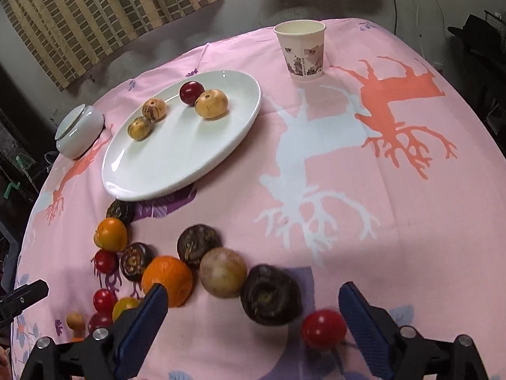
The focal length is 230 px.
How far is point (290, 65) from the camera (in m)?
0.279
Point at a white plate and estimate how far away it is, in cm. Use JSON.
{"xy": [153, 173], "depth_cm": 28.5}
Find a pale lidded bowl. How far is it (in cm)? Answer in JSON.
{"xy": [78, 130], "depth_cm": 37.1}
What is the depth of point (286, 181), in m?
0.225
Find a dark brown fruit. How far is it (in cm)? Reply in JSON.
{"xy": [271, 295], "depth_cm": 16.3}
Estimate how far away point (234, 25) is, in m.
0.716
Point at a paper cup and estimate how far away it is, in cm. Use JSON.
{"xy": [301, 49], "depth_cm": 24.0}
